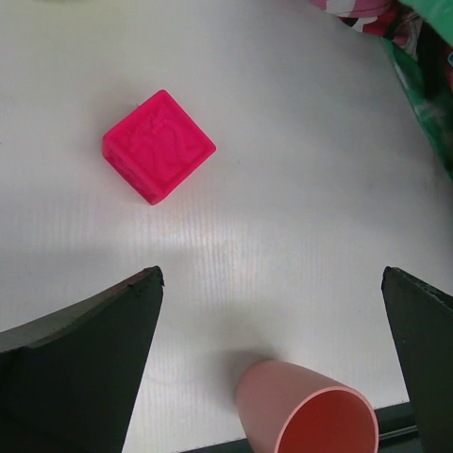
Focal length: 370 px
Prompt: Panning which way, left or right, would be a mistake if you want the salmon-pink cup centred in the shot?
A. left
B. right
Response: A

Prompt: Does a tool sliding straight from the bright pink cube at x=157, y=145 to the salmon-pink cup move toward the image's left edge?
A. yes
B. no
Response: B

Prompt: Treated as a south-up map, would the bright pink cube at x=157, y=145 lie to the south of the salmon-pink cup?
A. yes
B. no
Response: A

